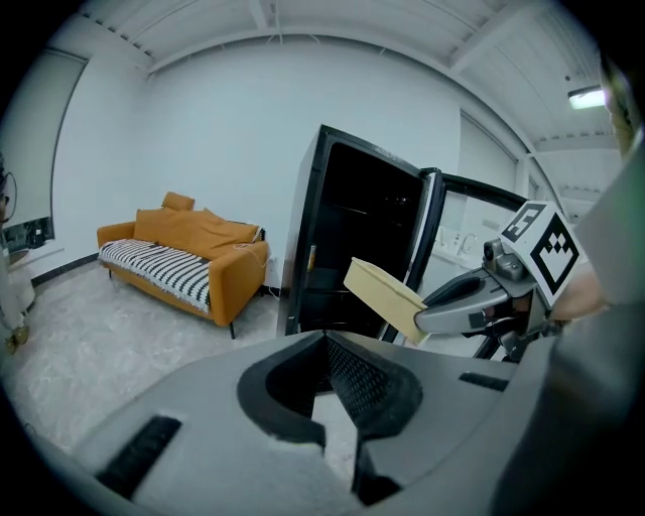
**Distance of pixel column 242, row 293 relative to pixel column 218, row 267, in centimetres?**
Just about 31.3 centimetres.

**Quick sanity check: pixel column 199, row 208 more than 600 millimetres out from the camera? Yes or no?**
Yes

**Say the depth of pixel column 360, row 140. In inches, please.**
Around 11.9 inches.

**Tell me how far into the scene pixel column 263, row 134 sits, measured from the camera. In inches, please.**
Looks like 38.3 inches.

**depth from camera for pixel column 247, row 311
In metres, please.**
About 1.088 metres.

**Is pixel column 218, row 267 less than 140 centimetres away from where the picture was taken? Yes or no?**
Yes

